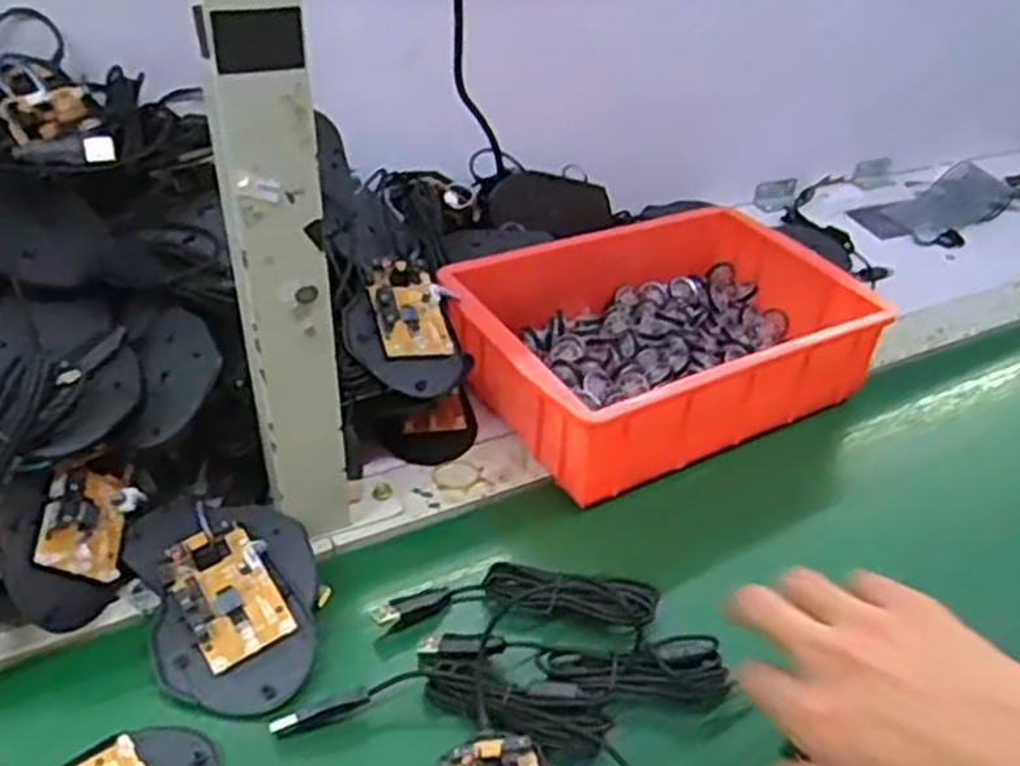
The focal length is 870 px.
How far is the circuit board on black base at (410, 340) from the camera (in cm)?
57.9
